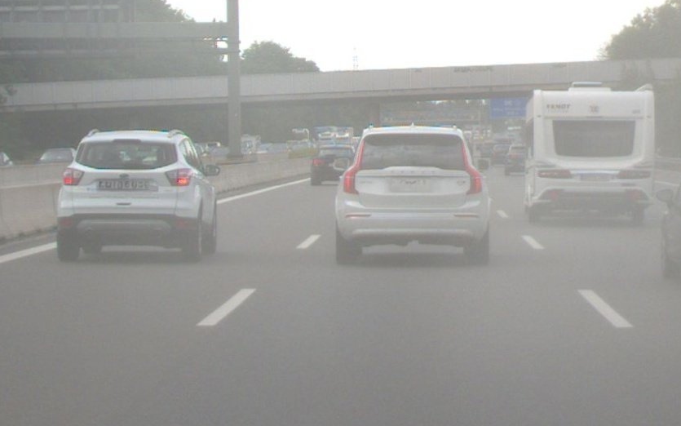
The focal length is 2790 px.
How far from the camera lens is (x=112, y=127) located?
33.9 m

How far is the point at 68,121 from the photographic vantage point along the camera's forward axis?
33771mm

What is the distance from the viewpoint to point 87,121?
111ft

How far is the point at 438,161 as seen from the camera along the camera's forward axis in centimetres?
3322

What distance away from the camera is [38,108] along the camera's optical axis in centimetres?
3354

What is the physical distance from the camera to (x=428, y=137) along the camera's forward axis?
109ft

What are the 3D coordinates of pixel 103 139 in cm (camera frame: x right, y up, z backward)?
(-286, 88, -3395)

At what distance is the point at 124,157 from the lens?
33.7 meters

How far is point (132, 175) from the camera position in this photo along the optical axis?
111 ft

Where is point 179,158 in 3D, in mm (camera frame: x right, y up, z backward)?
(-1921, 647, -33605)

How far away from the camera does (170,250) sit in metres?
34.0

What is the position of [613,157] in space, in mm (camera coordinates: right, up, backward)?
(4976, 1004, -50728)
